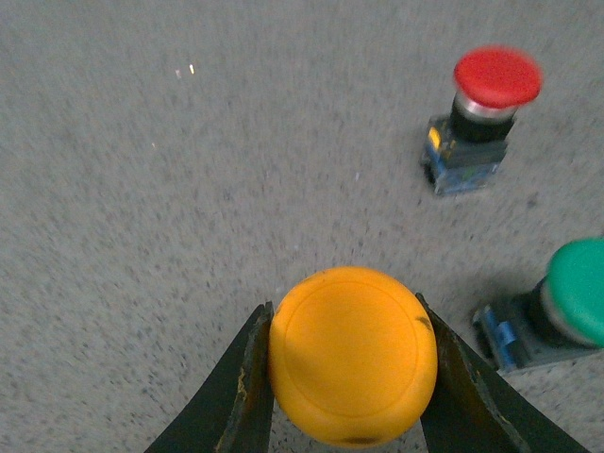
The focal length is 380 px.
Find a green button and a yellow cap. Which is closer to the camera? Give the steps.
Green button: pixel (576, 273), depth ≈ 12.4 cm
Yellow cap: pixel (353, 342), depth ≈ 8.0 cm
Comparison: 8.0 < 12.4
Closer to the camera: yellow cap
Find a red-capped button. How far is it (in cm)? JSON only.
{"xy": [497, 75], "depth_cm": 17.2}
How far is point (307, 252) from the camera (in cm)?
21.6
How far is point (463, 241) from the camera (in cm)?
21.5
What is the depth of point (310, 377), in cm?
7.8
